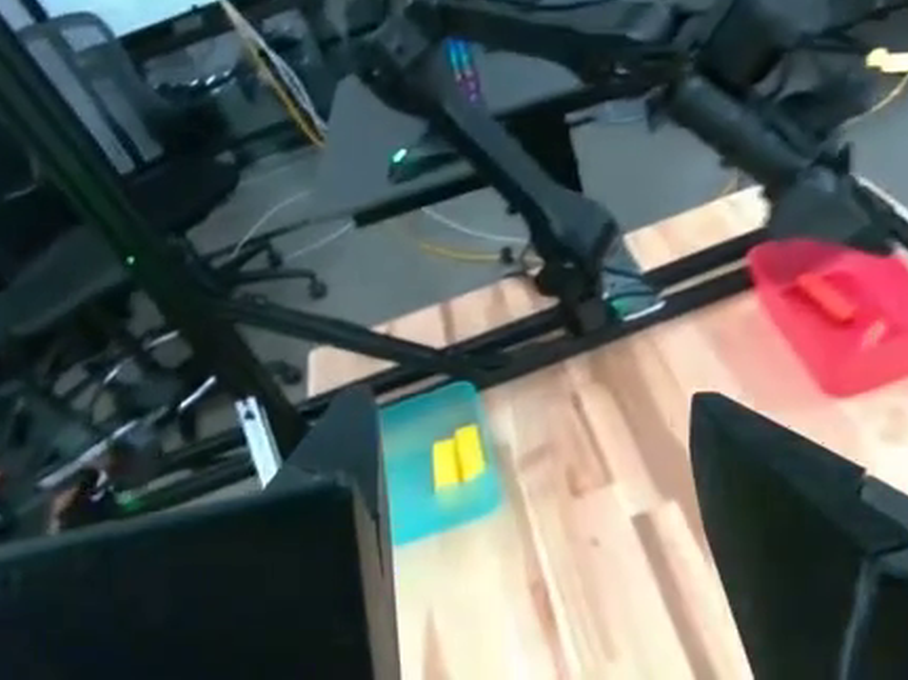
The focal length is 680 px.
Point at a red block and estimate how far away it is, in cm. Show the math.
Pixel: (860, 314)
Endpoints: (791, 343), (905, 263)
Size in the image = √((905 − 791)² + (343 − 263)²) = 139 px
Physical size ≈ 13.8 cm
Distance = focal length × physical size ÷ size in the image = 680 × 13.8 ÷ 139 = 67.5 cm
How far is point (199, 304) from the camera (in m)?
0.63
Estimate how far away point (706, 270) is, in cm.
82.9
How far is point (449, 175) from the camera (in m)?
1.06
